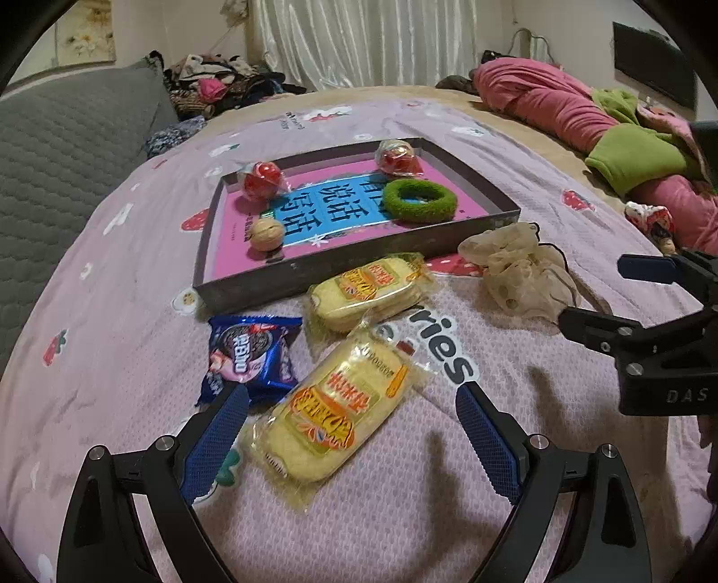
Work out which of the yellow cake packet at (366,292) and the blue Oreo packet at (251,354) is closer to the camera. The blue Oreo packet is closer to the camera.
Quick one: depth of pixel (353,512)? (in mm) Pixel (353,512) sits about 109 millimetres away.
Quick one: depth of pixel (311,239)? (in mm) I'd say 257 millimetres.
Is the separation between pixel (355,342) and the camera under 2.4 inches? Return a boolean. false
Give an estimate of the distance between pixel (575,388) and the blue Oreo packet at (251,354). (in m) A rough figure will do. roughly 0.20 metres
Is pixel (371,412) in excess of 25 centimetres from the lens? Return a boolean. false
